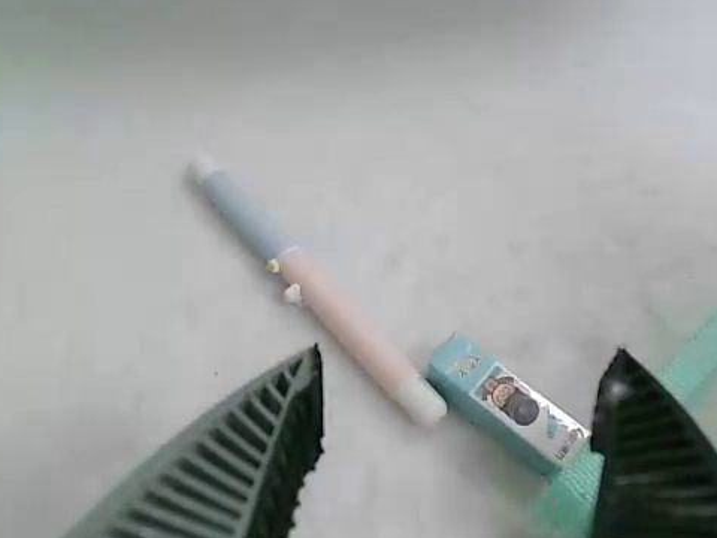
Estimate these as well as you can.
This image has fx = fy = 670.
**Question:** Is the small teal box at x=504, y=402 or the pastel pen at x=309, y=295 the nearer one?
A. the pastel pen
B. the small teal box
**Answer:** B

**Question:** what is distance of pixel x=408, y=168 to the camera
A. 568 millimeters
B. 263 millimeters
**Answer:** B

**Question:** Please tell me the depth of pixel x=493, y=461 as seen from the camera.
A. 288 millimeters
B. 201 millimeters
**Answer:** B

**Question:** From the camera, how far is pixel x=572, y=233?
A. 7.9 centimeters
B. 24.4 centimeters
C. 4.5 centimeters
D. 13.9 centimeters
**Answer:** B

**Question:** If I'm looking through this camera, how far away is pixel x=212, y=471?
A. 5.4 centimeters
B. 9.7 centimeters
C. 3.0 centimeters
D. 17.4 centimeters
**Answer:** B

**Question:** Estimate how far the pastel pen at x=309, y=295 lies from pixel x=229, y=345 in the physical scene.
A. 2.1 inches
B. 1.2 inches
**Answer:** B

